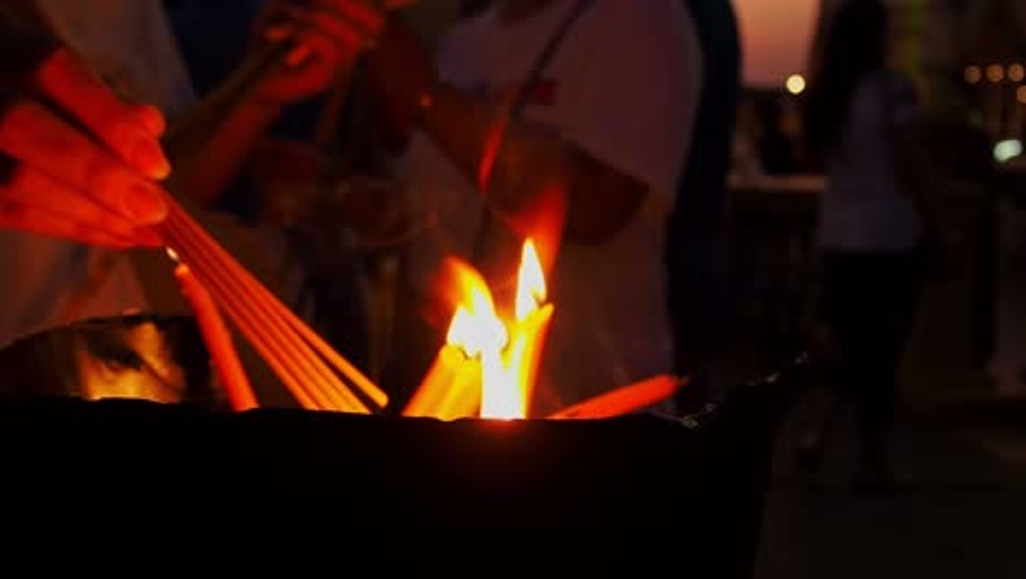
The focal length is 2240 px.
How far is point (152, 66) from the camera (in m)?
1.444
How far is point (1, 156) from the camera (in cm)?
97.9
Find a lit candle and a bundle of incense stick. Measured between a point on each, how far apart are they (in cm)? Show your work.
Lit candle: at (218, 341), depth ≈ 102.3 cm
Bundle of incense stick: at (270, 323), depth ≈ 100.1 cm
Difference across the image ≈ 2.8 cm
Depth difference = 102.3 − 100.1 = 2.2 cm
Distance = √(difference across the image² + depth difference²) = √(2.8² + 2.2²) = 3.6 cm
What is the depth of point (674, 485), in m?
0.853
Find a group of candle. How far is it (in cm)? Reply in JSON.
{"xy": [487, 349], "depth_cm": 97.7}
